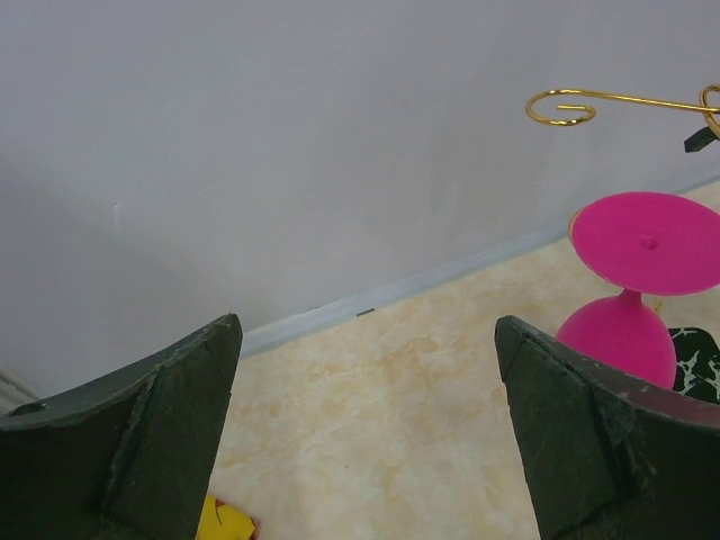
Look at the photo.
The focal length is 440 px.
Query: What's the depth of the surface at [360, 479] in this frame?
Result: 0.458 metres
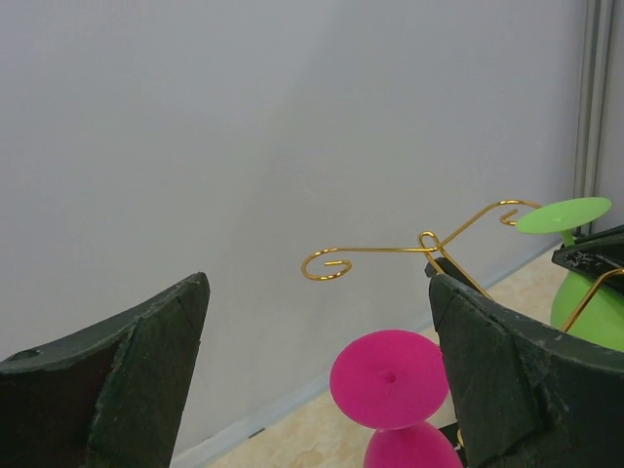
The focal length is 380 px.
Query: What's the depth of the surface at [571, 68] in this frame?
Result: 0.640 metres
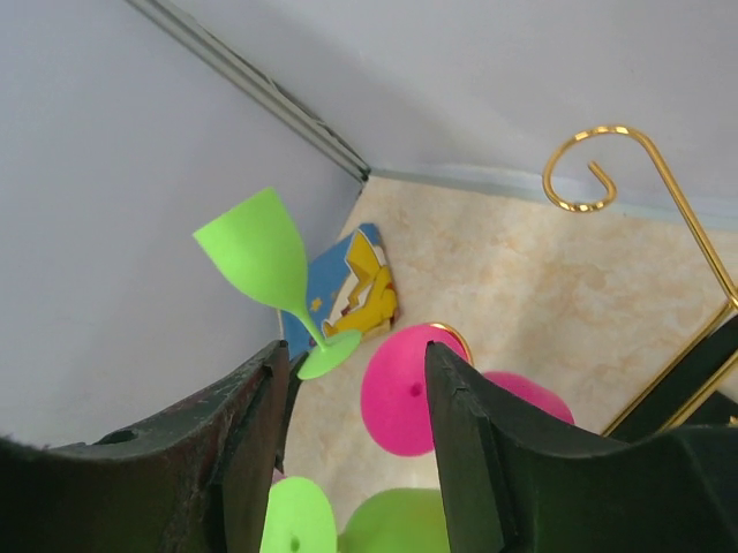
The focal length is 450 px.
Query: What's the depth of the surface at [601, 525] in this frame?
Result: 0.047 metres
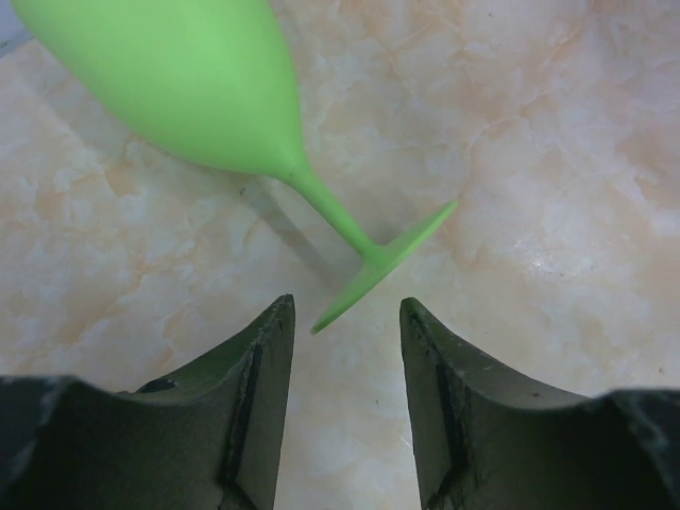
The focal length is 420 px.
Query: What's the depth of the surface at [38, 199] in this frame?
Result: 0.204 metres
